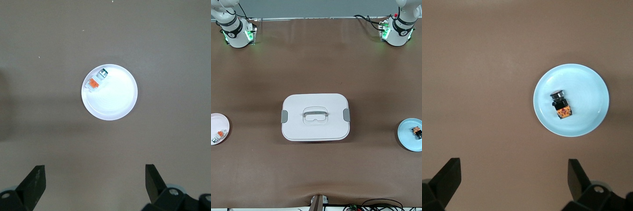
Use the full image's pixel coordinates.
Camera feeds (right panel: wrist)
From the fingertips, the distance to the blue plate at (x=590, y=84) comes to 351 mm.
Lining up the fingers on the orange switch at (x=560, y=105) means moving them 97 mm to the right and 22 mm up.
The remaining forward travel before the fingers are even with the orange switch at (x=560, y=105) is 295 mm.
